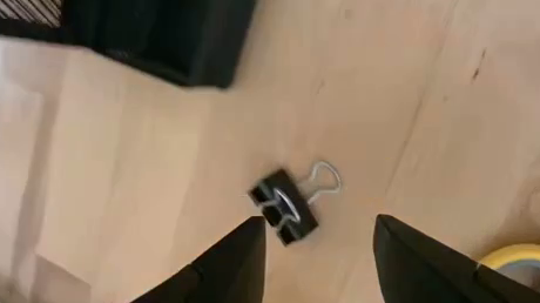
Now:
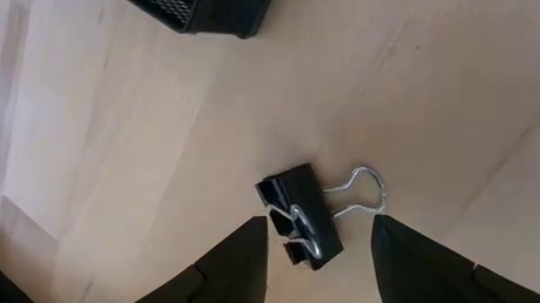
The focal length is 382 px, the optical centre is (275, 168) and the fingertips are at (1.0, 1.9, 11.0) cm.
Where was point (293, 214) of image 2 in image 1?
[277, 204]
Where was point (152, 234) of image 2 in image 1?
[171, 254]
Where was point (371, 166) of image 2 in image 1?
[325, 160]
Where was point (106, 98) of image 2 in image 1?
[125, 153]
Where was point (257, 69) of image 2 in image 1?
[236, 111]
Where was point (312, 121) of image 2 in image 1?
[280, 139]
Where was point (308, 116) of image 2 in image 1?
[276, 136]
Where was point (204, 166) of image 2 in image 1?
[207, 188]
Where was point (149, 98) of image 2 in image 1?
[160, 145]
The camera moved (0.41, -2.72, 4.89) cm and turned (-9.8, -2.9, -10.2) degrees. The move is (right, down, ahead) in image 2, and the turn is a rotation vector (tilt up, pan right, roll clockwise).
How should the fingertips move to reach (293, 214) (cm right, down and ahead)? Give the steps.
Same point in image 1: (277, 204)
Lens distortion: small
Corrected for the turn = (277, 204) rotated by (9.8, 2.9, 10.2) degrees = (296, 140)
Shift in y = 140 − 214 = -74 px
Pixels from centre = 140 − 168 = -28 px
Depth = (focal length × move down − pixels from centre × move ahead) / shift = (382 × (-2.72) − (-28) × 4.89) / (-74) = (-1039.04 − (-136.92)) / (-74) = -902.12 / (-74) = 12.2 cm
Right of the camera = (x − centre x) × depth / focal length = (293 − 275) × 12.2 / 382 = 0.6 cm
Down from the camera = (y − centre y) × depth / focal length = (214 − 168) × 12.2 / 382 = 1.5 cm
Offset = (right, down, depth) − fingertips = (0.6, 1.5, 12.2) − (1.0, 1.9, 11.0) = (-0.4, -0.4, 1.2) cm
Would closing now pinch that exact spot? maybe
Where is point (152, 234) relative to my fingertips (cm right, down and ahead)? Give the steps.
Same point in image 1: (171, 254)
Lens distortion: small
Corrected for the turn = (171, 254) rotated by (9.8, 2.9, 10.2) degrees = (186, 170)
Shift in y = 170 − 234 = -64 px
Pixels from centre = 170 − 168 = 2 px
Depth = (focal length × move down − pixels from centre × move ahead) / shift = (382 × (-2.72) − 2 × 4.89) / (-64) = (-1039.04 − 9.78) / (-64) = -1048.82 / (-64) = 16.4 cm
Right of the camera = (x − centre x) × depth / focal length = (152 − 275) × 16.4 / 382 = -5.3 cm
Down from the camera = (y − centre y) × depth / focal length = (234 − 168) × 16.4 / 382 = 2.8 cm
Offset = (right, down, depth) − fingertips = (-5.3, 2.8, 16.4) − (1.0, 1.9, 11.0) = (-6.3, 0.9, 5.4) cm
Would closing now pinch that exact spot? no
